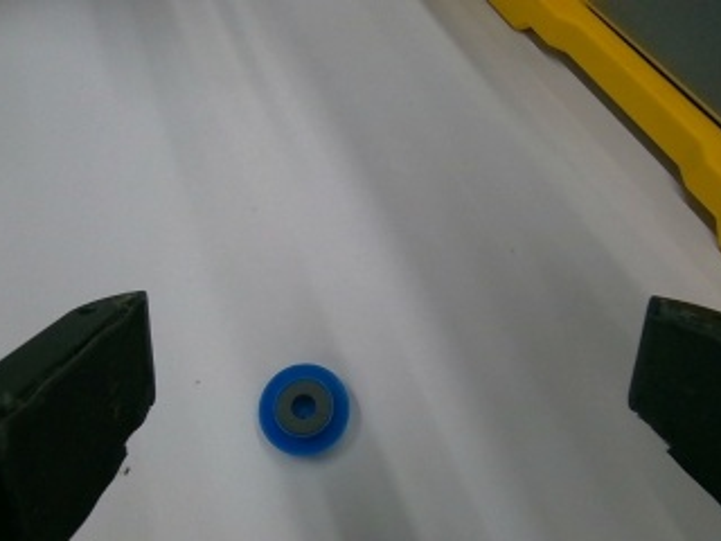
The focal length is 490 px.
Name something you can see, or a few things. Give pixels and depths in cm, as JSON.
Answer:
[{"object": "small blue disc", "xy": [305, 409], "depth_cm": 16.1}]

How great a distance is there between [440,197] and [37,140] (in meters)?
0.185

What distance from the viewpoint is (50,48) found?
249 mm

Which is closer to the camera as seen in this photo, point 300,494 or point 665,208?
point 300,494

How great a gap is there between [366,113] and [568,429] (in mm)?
155

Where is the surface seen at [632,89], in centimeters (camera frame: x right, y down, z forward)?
(11.3, -7.6, 20.7)

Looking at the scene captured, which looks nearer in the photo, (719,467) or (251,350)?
(719,467)

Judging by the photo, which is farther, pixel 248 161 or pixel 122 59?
pixel 122 59

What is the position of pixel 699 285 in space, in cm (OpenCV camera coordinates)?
(12.6, 0.5, 18.6)

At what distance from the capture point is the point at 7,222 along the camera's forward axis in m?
0.198

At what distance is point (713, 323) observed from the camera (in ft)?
0.241

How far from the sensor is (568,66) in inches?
9.47

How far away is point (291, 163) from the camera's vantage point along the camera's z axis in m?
0.213

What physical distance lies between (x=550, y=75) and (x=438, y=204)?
9.6 centimetres

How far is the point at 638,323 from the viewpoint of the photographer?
0.586 ft

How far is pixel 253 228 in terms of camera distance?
197 millimetres

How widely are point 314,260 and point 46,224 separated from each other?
4.49 inches

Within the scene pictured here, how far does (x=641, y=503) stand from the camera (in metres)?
0.151
